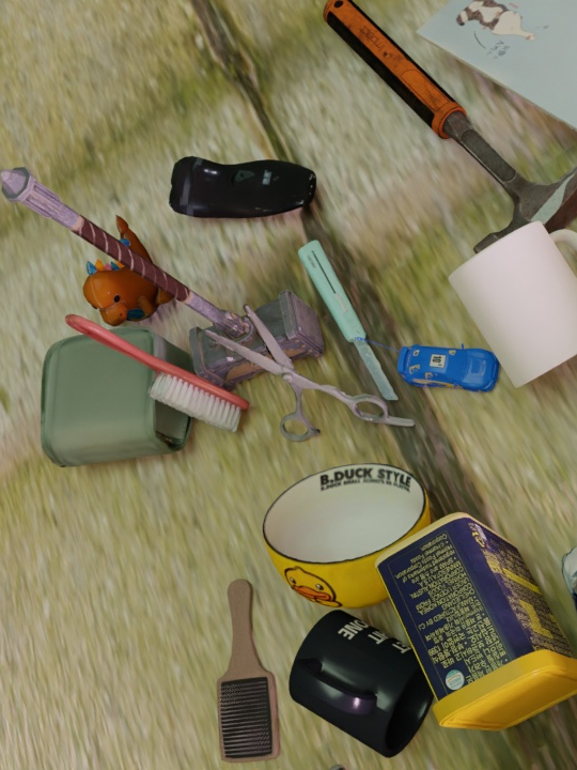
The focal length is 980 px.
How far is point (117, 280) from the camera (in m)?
0.827
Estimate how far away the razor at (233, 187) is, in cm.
85.0
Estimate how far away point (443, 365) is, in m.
0.708
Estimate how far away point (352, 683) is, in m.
0.623
